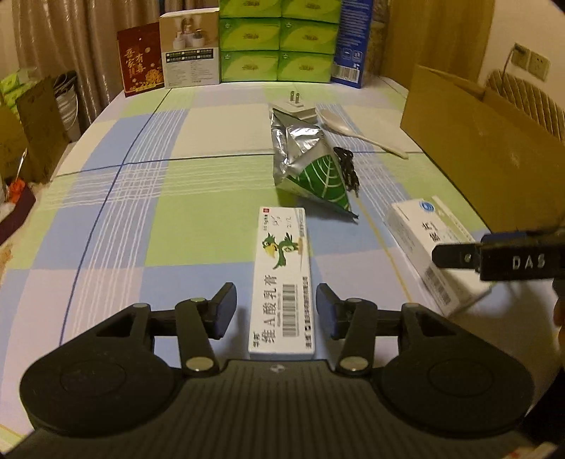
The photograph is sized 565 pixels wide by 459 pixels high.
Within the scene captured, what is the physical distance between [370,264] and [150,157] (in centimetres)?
30.6

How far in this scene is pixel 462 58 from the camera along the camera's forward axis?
0.665 meters

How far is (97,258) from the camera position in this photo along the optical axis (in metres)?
0.207

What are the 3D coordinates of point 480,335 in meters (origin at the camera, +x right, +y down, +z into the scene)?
(0.182, 0.100, 0.169)

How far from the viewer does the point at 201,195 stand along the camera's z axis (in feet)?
0.909

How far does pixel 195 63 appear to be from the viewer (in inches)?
19.38

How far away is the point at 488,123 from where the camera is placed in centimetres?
23.0

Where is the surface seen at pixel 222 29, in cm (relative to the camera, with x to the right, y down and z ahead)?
(-11.9, -42.2, 44.6)

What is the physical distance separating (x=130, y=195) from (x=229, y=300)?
0.218 m

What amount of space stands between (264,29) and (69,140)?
4.196 feet

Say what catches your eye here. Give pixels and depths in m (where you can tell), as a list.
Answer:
- white product box [188, 49]: 0.464 m
- blue carton [351, 46]: 0.511 m
- green bird [287, 245]
- red card [141, 60]: 0.450 m

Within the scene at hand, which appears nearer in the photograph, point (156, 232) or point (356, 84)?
point (156, 232)

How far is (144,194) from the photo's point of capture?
27.5 cm

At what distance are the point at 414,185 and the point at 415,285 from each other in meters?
0.164

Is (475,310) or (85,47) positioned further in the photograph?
(85,47)

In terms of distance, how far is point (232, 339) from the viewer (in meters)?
0.171

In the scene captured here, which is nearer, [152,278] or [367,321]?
[367,321]

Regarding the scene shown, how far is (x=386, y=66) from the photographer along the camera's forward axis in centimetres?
68.1
